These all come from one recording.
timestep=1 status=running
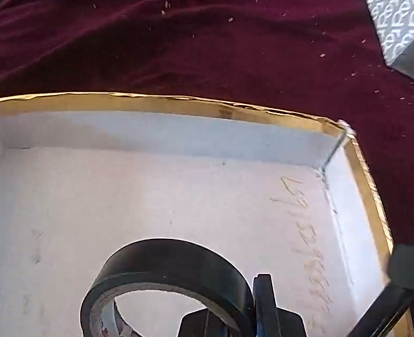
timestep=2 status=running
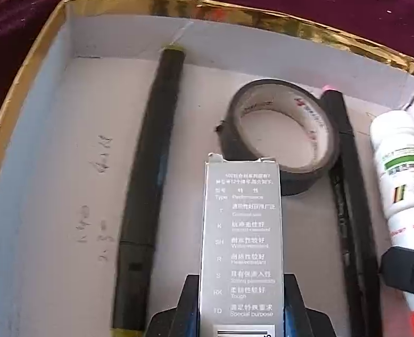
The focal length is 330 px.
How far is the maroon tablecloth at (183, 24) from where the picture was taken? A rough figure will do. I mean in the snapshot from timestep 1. Around 0.28 m
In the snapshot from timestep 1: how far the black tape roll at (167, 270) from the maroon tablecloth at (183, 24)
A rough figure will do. Around 0.25 m
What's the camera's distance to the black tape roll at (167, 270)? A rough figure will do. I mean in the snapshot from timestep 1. Around 0.08 m
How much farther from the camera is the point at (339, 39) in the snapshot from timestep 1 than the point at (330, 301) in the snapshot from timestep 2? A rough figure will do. 0.22 m
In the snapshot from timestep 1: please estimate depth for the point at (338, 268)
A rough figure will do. Around 0.19 m
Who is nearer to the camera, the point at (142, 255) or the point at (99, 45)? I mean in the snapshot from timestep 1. The point at (142, 255)
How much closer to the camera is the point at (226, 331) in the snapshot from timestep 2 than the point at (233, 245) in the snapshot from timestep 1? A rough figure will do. 0.09 m
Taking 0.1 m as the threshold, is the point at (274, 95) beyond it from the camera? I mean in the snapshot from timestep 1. Yes
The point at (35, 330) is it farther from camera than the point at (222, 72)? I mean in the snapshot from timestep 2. No
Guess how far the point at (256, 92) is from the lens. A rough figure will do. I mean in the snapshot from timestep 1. Around 0.26 m
